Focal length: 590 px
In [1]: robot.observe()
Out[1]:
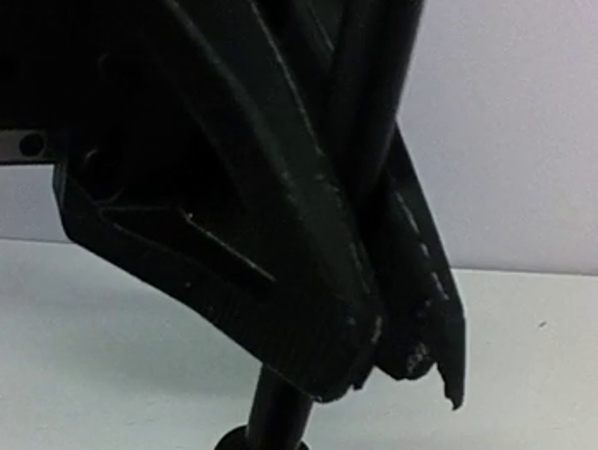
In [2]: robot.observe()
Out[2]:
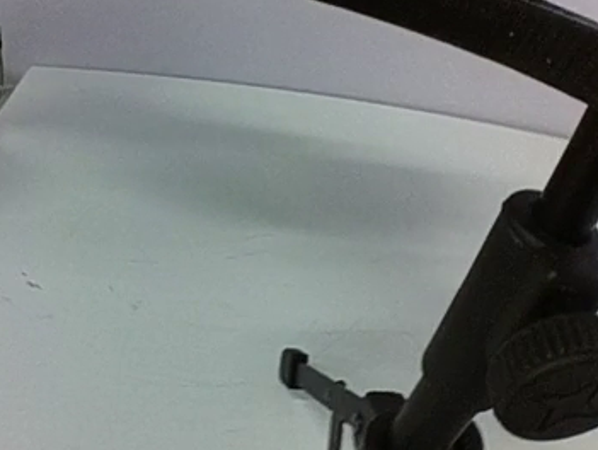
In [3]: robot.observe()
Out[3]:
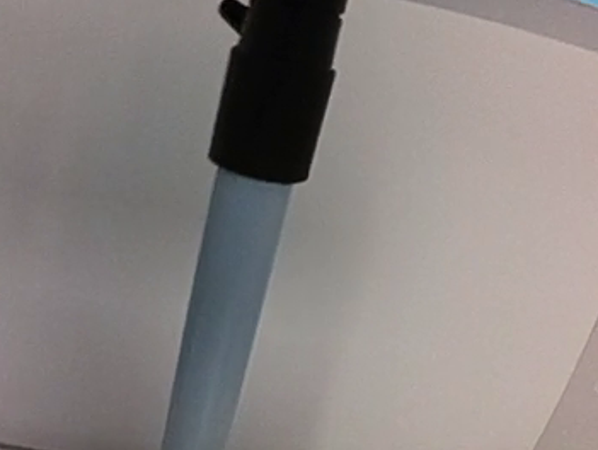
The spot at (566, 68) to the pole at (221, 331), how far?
52.8 cm
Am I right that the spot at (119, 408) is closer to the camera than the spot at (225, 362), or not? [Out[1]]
yes
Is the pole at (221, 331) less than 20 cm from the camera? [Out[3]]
yes
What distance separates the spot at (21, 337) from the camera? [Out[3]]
51.0 cm
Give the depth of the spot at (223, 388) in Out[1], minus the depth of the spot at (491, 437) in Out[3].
-33.0 cm
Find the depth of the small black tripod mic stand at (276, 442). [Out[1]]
9.4 cm
